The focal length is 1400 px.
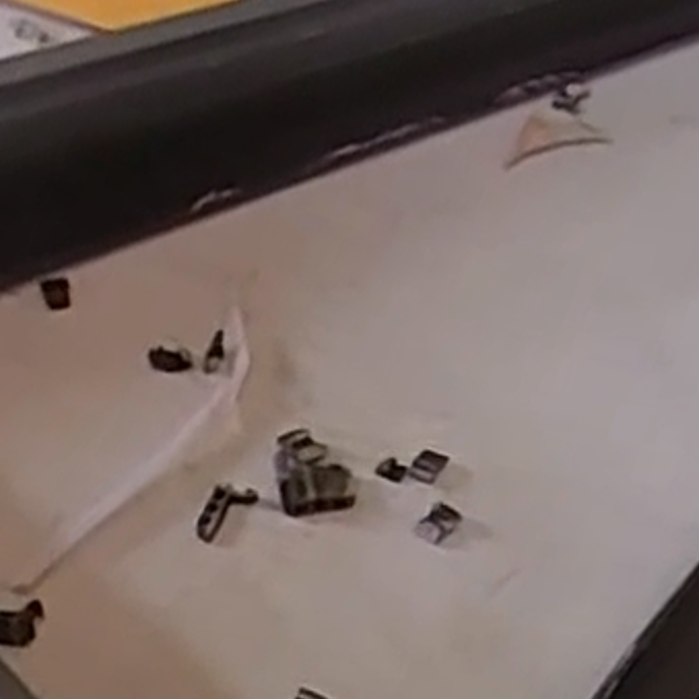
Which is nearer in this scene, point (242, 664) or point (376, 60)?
point (242, 664)

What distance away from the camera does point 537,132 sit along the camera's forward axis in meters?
0.81

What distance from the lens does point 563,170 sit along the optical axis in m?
0.78

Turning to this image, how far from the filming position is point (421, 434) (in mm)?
576

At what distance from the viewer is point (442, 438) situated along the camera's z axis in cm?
57.8

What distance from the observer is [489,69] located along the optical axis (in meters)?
0.82

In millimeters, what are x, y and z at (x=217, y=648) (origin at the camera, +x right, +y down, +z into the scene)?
(-45, 102, 474)

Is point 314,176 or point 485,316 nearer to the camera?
point 485,316

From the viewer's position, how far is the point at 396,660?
46.9 cm

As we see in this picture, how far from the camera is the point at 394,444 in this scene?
56.8 cm

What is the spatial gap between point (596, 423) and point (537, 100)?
11.92 inches

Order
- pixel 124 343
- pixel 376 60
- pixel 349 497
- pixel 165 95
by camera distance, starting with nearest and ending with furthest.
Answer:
pixel 349 497, pixel 124 343, pixel 165 95, pixel 376 60

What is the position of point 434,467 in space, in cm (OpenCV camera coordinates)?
(3.4, 4.7, 56.0)

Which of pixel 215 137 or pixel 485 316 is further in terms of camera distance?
pixel 215 137

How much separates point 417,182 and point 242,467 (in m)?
0.26

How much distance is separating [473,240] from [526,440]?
0.15 metres

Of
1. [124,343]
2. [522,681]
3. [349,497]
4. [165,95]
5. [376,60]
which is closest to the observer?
[522,681]

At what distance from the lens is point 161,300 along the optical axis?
0.65 meters

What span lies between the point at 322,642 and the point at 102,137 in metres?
0.30

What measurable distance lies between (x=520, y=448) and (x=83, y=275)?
0.22 meters

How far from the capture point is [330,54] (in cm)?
75.6

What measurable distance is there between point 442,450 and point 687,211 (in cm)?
25.4

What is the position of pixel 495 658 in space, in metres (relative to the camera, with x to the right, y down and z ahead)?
(0.050, 0.106, 0.473)
